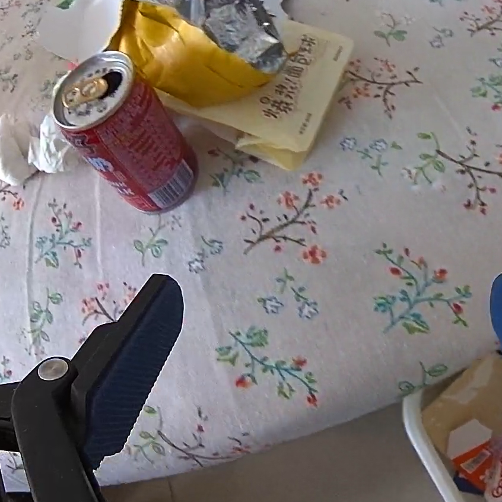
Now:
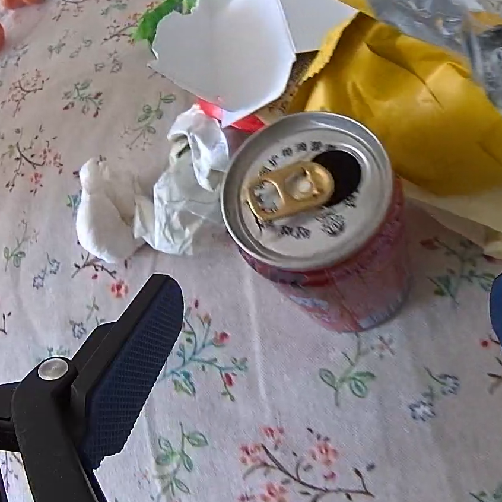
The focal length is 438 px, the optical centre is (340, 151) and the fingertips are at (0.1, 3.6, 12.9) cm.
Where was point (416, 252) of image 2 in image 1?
[204, 158]
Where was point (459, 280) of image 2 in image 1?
[230, 175]
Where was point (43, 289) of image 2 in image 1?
out of view
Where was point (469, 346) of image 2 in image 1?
[231, 220]
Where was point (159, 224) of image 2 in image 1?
[43, 151]
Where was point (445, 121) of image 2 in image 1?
[187, 53]
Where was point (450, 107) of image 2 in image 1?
[188, 44]
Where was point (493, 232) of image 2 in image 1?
[239, 132]
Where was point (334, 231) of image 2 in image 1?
[101, 110]
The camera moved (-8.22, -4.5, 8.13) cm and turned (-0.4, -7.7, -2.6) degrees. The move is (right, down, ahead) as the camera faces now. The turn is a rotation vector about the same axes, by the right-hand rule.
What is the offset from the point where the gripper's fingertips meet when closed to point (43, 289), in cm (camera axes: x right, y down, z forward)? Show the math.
Same point in image 1: out of view, so can't triangulate
Depth ~ 20.0 cm
Right of the camera ~ -17.1 cm
Down from the camera ~ 8.0 cm
From the fingertips = (right, down, depth) - fingertips = (-17.1, 8.0, 20.0) - (0.1, 3.6, 12.9) = (-17.2, 4.4, 7.1) cm
Between the fingers? no
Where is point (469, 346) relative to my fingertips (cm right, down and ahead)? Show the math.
Same point in image 1: (231, 220)
Lens distortion: too large to triangulate
Depth ~ 16.0 cm
Right of the camera ~ 5.2 cm
Down from the camera ~ 7.9 cm
From the fingertips = (right, down, depth) - fingertips = (5.2, 7.9, 16.0) - (0.1, 3.6, 12.9) = (5.1, 4.3, 3.1) cm
Between the fingers? no
